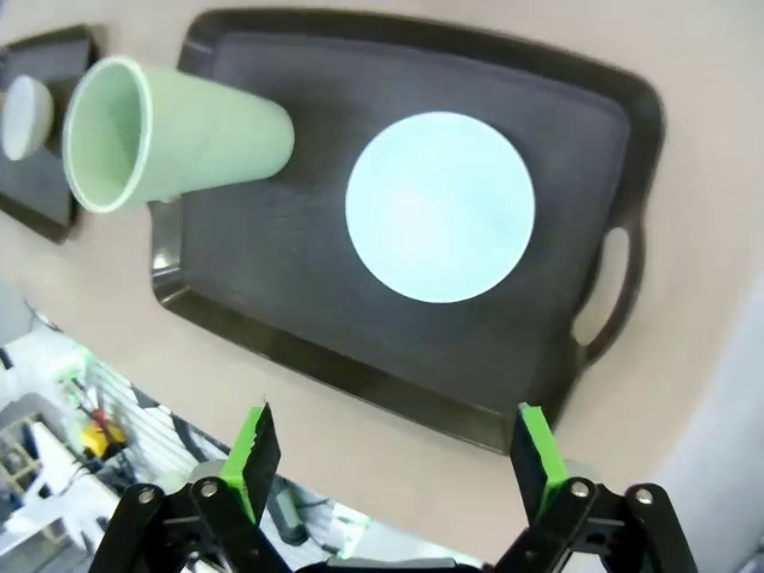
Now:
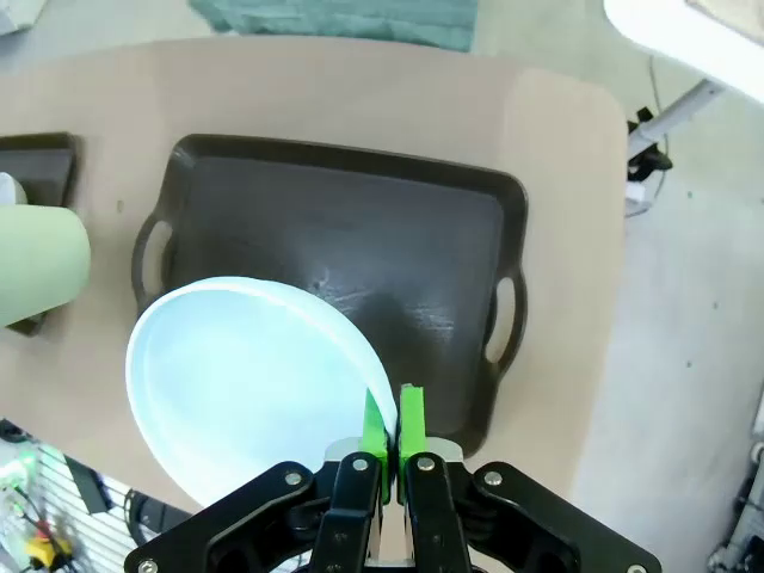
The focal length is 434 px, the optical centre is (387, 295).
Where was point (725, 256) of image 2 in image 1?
out of view
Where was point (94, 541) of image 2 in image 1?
[145, 432]
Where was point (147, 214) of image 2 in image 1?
hidden
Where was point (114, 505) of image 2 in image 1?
[161, 405]
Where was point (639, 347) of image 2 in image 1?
[754, 290]
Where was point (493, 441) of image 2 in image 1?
[561, 433]
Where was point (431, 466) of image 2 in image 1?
on the gripper
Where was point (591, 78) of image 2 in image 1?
out of view
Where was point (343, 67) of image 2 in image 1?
out of view
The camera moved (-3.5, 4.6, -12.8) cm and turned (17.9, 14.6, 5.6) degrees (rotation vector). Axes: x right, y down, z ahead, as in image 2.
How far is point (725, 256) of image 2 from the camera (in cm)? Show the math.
In image 1: out of view, so can't triangulate
Depth: about 125.2 cm
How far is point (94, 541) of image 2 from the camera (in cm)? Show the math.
In image 1: (145, 432)
Lens distortion: too large to triangulate
Depth: about 61.7 cm
